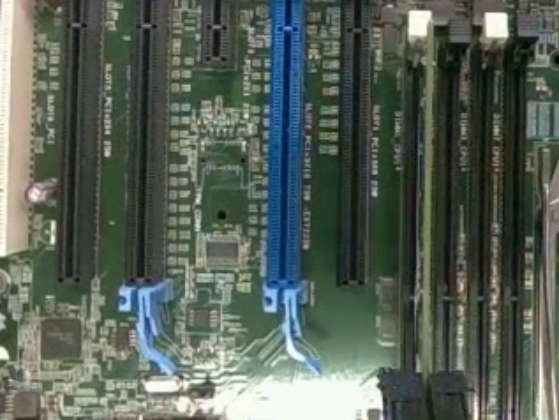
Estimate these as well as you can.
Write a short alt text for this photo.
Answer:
Close view of a computer motherboard
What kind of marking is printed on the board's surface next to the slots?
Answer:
small white lettering
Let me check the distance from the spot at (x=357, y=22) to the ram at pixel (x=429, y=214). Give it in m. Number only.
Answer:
0.062
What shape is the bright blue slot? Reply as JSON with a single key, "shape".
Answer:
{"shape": "long narrow rectangle"}
